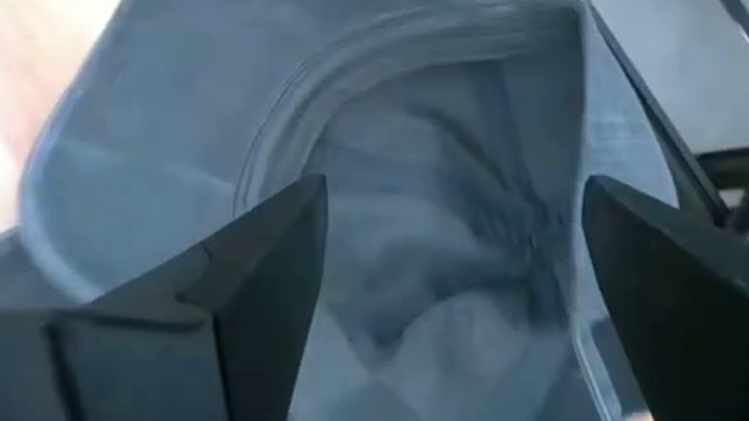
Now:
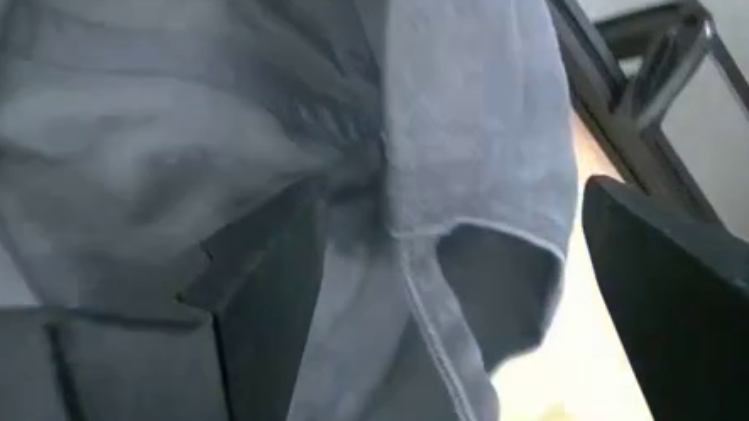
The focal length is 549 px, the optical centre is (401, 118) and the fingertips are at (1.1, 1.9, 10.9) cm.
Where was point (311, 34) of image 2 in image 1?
[489, 165]
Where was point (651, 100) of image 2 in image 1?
out of view
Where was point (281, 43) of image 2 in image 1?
[471, 171]
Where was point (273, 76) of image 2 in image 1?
[465, 194]
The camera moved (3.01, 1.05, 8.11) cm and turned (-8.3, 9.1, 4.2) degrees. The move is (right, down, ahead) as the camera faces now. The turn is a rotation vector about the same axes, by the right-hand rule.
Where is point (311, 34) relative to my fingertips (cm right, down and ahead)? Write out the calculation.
Same point in image 1: (489, 165)
Lens distortion: small
Without the rotation = (489, 165) rotated by (8.3, -9.1, -4.2) degrees = (401, 82)
Shift in x = 401 - 311 = 90 px
Pixels from centre = 401 - 401 = 0 px
Depth = (focal length * move right - pixels from centre * move ahead) / shift = (549 * 3.01 - 0 * 8.11) / 90 = (1652.49 - 0) / 90 = 1652.49 / 90 = 18.4 cm
Right of the camera = (x - centre x) * depth / focal length = (311 - 401) * 18.4 / 549 = -3.0 cm
Down from the camera = (y - centre y) * depth / focal length = (34 - 118) * 18.4 / 549 = -2.8 cm
Offset = (right, down, depth) - fingertips = (-3.0, -2.8, 18.4) - (1.1, 1.9, 10.9) = (-4.1, -4.7, 7.5) cm
Between the fingers? no
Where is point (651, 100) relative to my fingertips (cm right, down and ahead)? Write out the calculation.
Same point in image 1: out of view, so can't triangulate
Estimated depth: about 24.1 cm
Right of the camera = (x - centre x) * depth / focal length = (651 - 401) * 24.1 / 549 = 11.0 cm
Down from the camera = (y - centre y) * depth / focal length = (100 - 118) * 24.1 / 549 = -0.8 cm
Offset = (right, down, depth) - fingertips = (11.0, -0.8, 24.1) - (1.1, 1.9, 10.9) = (9.9, -2.7, 13.2) cm
Between the fingers? no
